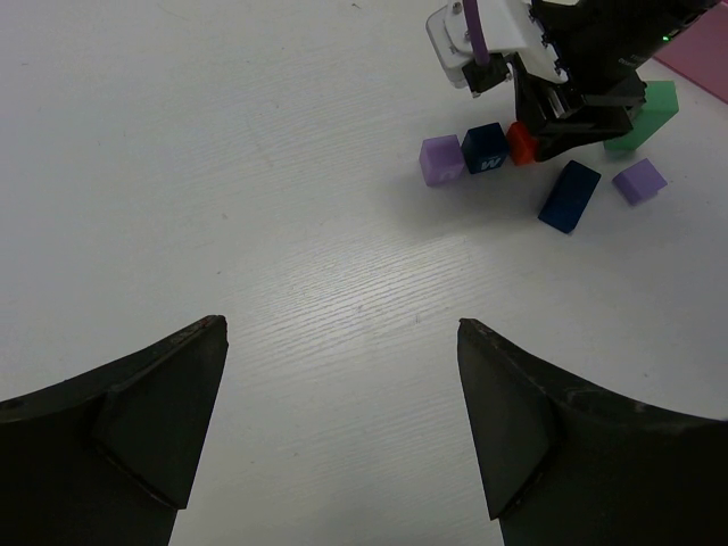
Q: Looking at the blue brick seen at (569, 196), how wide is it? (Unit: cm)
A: approx. 3.1 cm
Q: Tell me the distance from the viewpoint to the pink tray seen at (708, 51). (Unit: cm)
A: approx. 39.9 cm
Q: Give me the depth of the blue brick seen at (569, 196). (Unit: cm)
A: approx. 38.5 cm
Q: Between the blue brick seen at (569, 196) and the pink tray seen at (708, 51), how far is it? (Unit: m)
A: approx. 0.187 m
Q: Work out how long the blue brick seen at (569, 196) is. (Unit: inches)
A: approx. 2.4 in
